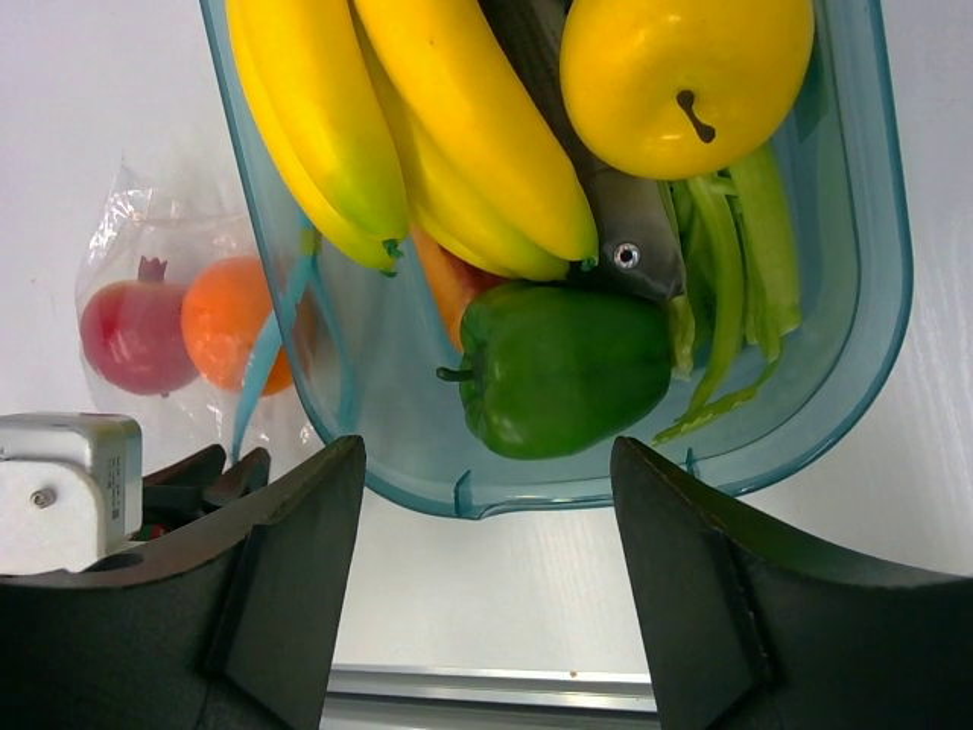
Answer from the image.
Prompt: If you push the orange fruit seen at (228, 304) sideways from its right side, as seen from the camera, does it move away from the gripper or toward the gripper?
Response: Away from the gripper

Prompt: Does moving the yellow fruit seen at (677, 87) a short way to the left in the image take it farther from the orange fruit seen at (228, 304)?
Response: No

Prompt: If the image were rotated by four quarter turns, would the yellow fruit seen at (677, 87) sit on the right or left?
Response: Right

